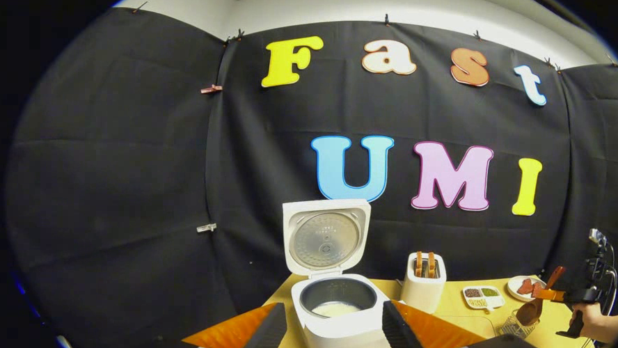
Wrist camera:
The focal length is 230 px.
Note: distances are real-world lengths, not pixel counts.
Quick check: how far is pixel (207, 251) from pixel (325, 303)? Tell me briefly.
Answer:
Best guess: 633 millimetres.
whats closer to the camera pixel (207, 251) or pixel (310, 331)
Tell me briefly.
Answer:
I'd say pixel (310, 331).
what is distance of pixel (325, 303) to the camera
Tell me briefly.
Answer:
The depth is 544 millimetres.
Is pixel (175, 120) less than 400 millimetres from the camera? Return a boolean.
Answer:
false
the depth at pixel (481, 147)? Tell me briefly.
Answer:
Its depth is about 717 millimetres.
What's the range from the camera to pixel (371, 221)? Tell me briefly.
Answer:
I'd say 855 millimetres.
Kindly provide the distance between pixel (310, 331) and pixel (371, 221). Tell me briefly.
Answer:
The distance is about 608 millimetres.
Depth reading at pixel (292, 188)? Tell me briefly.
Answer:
Around 943 millimetres.
